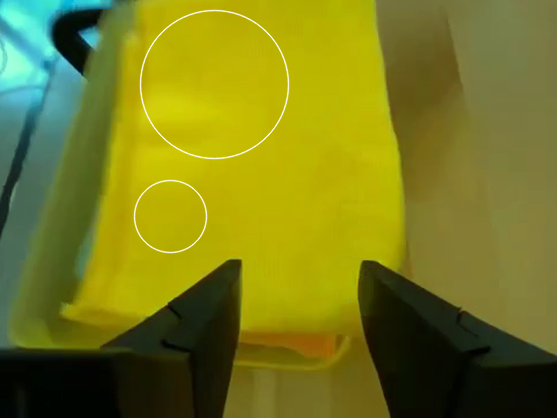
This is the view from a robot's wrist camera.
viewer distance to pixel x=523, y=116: 0.240 m
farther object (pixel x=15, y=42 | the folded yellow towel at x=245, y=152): Pixel x=15, y=42
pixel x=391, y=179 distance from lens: 0.154 m
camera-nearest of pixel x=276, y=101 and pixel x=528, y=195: Pixel x=276, y=101
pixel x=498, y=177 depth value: 0.229 m
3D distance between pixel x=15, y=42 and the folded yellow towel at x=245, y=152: 2.613 m
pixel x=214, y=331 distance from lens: 0.068 m
